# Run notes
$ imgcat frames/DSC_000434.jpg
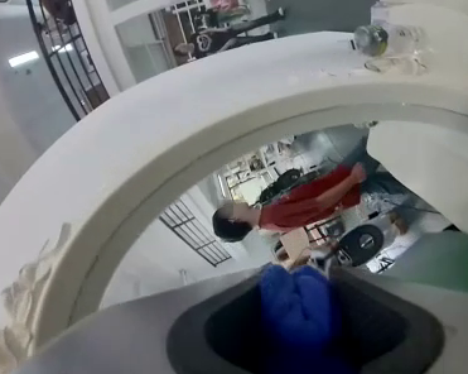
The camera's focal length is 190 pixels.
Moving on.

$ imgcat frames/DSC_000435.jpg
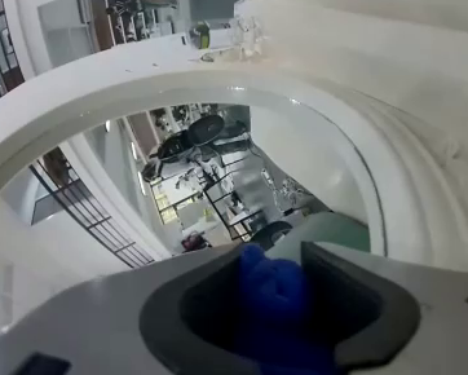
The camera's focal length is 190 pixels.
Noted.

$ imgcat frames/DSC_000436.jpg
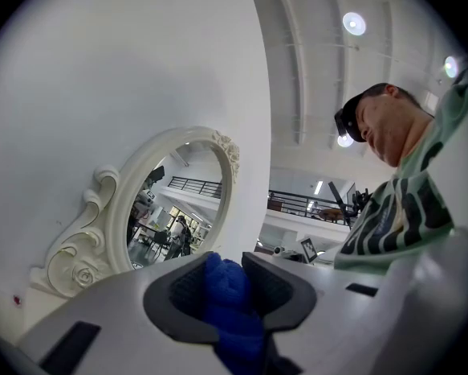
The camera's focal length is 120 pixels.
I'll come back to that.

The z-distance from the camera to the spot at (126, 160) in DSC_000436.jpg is 21.0 centimetres.
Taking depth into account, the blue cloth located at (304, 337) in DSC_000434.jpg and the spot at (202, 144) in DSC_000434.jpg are 21.4 centimetres apart.
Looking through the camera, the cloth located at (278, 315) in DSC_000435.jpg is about 8.7 centimetres away.
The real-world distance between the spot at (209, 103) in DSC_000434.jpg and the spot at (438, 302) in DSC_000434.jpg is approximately 31.4 centimetres.
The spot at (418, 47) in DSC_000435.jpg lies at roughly 13.4 centimetres from the camera.
